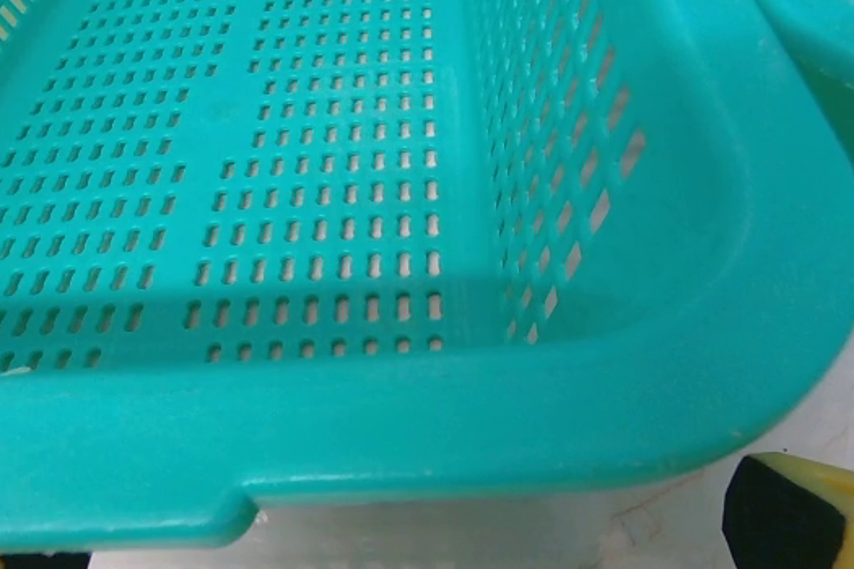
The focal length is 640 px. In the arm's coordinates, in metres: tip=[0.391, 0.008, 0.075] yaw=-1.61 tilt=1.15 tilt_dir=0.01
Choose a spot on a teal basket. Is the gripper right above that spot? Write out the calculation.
Teal basket: at (374, 457)
Where the gripper would land: (412, 482)
Error right in the image ≈ 0.001 m
Error up in the image ≈ -0.013 m (as if seen from straight overhead; perspective puts the point's pixel above the landing spot)
Image right, in the arm's axes = (cos(yaw), sin(yaw)) = (cos(-1.61), sin(-1.61)) = (-0.039, -0.999)
Image up, in the arm's axes = (-sin(yaw), cos(yaw)) = (0.999, -0.039)
Move = error right × image right + error up × image up = 0.001 × (-0.039, -0.999) + (-0.013) × (0.999, -0.039) = (-0.013, 0.000) m
Target = tip + move = (0.391, 0.008) + (-0.013, 0.000) = (0.378, 0.008) m
Length of the move = √((-0.013)² + 0.000²) = 0.013 m
Lined up (within 0.02 m)? 0.013 < 0.02, so yes
